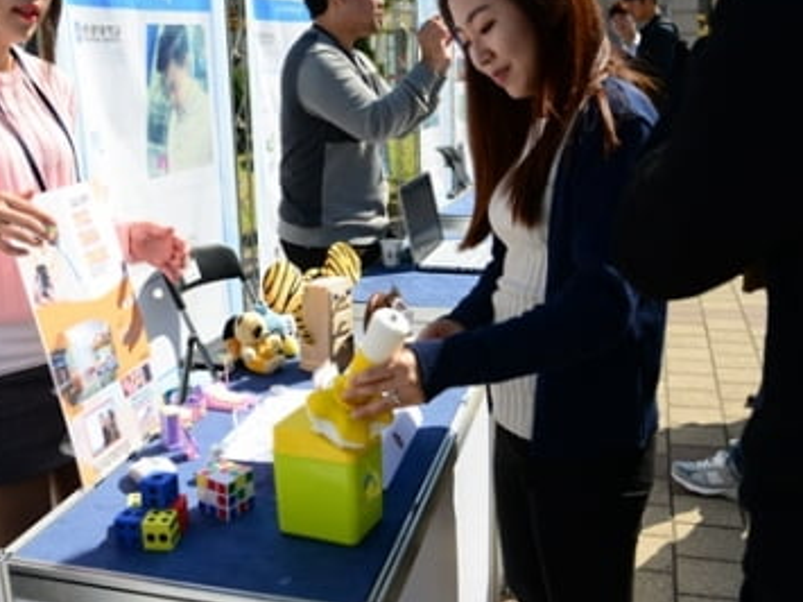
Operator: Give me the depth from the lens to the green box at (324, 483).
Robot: 126.9 cm
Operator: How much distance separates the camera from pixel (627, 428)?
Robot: 140.4 cm
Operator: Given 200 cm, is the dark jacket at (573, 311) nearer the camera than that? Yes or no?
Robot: yes
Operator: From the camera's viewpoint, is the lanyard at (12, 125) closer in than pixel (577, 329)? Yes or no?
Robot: no
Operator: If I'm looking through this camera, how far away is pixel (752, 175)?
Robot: 83.0 cm
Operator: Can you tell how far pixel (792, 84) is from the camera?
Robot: 80.4 cm
